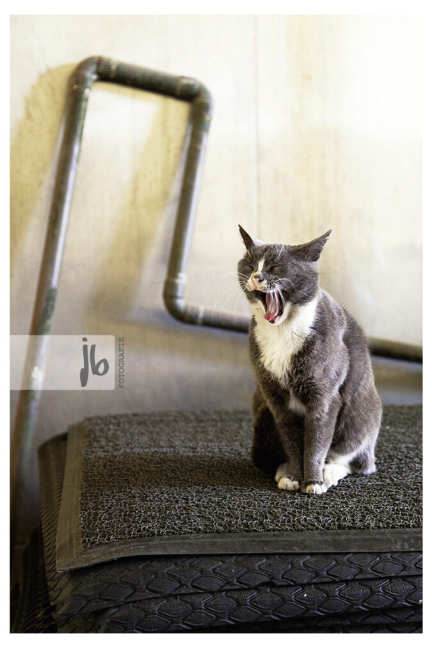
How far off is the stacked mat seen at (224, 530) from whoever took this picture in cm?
119 cm
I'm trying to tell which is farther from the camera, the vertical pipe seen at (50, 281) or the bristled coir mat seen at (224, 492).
the vertical pipe
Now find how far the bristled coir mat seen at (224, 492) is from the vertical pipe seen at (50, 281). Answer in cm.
66 cm
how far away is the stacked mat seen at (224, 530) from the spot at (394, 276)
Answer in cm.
88 cm
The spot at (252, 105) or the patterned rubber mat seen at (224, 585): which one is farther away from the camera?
the spot at (252, 105)
